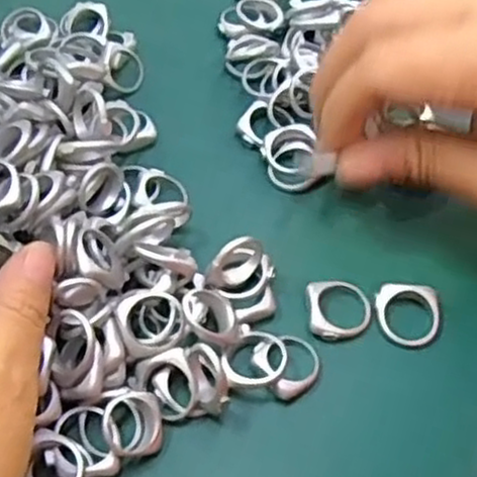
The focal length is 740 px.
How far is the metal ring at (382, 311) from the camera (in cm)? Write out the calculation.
Edges: (375, 315), (441, 315)
True size: about 2.3 cm
Apparent size = 441 - 375 = 66 px
Distance = focal length * true size / apparent size = 740 * 2.3 / 66 = 25.8 cm
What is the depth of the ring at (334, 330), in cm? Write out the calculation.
Edges: (308, 310), (372, 310)
True size: about 2.2 cm
Apparent size = 372 - 308 = 64 px
Distance = focal length * true size / apparent size = 740 * 2.2 / 64 = 25.4 cm
